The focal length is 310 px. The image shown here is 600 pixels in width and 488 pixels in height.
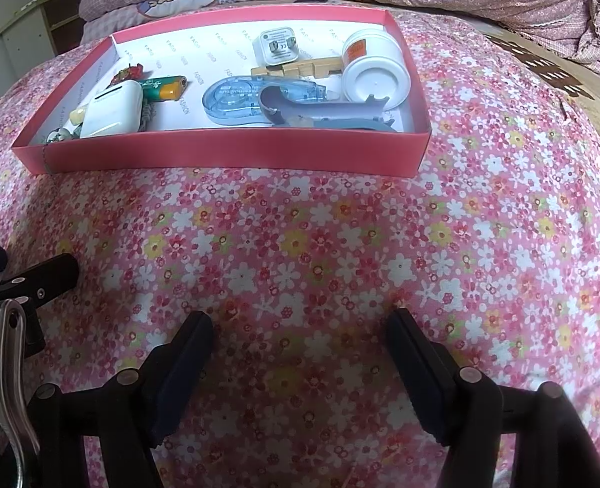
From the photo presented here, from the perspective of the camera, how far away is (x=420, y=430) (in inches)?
3.84

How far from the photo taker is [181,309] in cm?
12.5

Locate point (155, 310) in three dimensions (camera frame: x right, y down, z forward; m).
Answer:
(-0.064, 0.030, 0.125)

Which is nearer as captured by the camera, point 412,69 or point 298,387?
point 298,387

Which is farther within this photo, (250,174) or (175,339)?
(250,174)

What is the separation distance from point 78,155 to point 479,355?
0.240 meters

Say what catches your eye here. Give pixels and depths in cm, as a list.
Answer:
- blue tape dispenser (250, 100): 16.9 cm
- white pill bottle (373, 65): 14.5 cm
- white case (113, 109): 14.9 cm
- white plug (276, 46): 17.4 cm
- pink box (220, 156): 14.8 cm

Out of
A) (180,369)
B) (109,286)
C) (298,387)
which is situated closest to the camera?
(180,369)

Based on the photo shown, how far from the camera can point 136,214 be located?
147 mm

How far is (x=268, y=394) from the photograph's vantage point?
0.355 feet

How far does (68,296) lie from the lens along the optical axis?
127 millimetres

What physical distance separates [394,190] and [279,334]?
8.9 centimetres

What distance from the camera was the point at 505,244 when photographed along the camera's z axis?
0.425 feet

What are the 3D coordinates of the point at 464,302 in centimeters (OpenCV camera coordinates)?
(7.2, 2.6, 11.9)

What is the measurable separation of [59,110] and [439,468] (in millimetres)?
345

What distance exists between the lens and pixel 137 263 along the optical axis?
0.135m

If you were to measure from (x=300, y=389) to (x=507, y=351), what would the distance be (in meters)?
0.091

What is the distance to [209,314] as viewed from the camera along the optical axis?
0.124 meters
